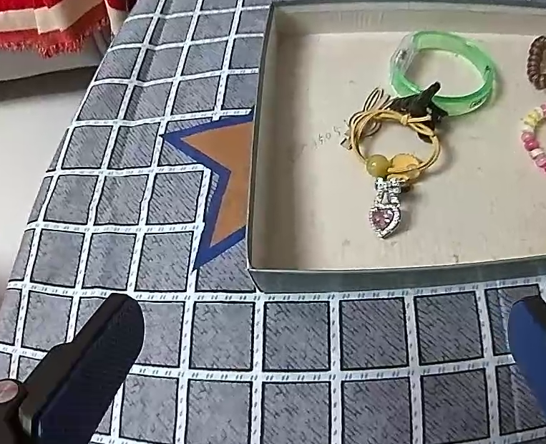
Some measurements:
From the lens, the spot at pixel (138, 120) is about 0.310 m away.
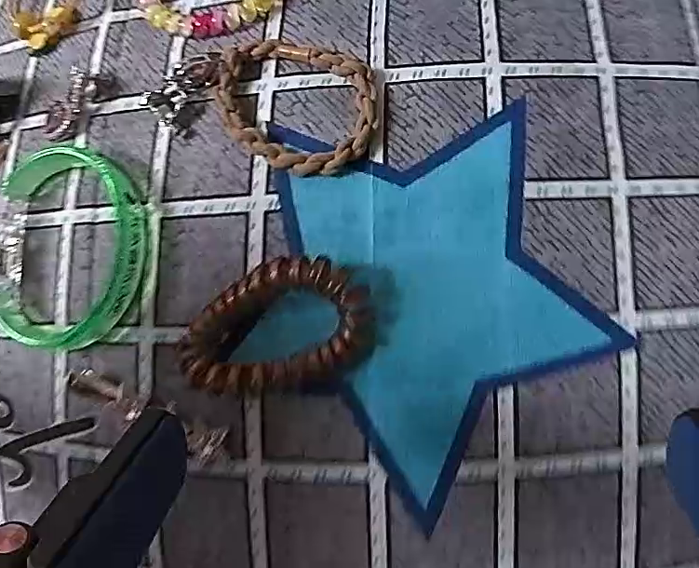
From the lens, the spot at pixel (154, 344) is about 0.184 m away.
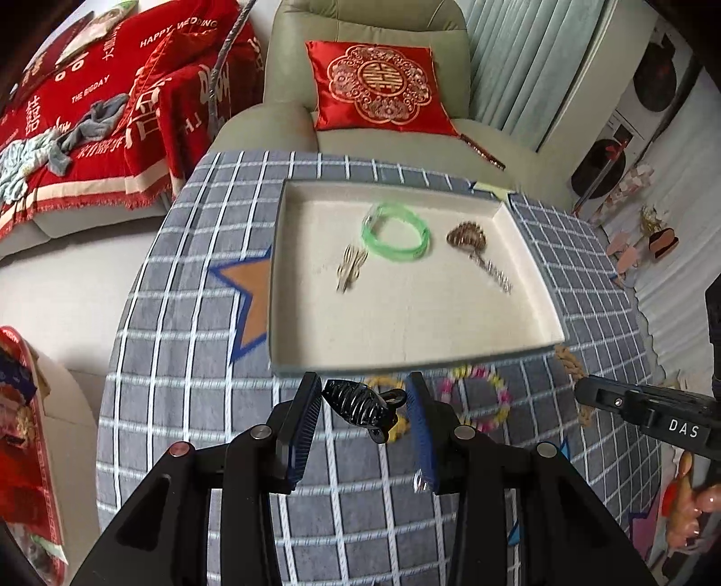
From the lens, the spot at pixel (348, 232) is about 0.289 m away.
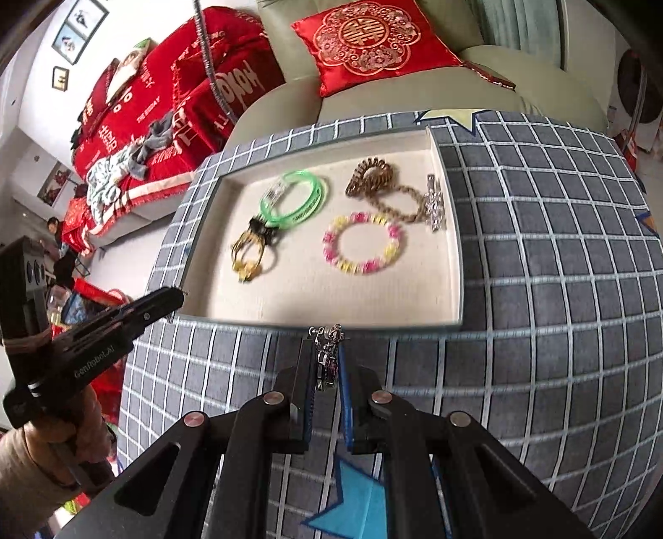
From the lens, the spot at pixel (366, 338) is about 0.204 m away.
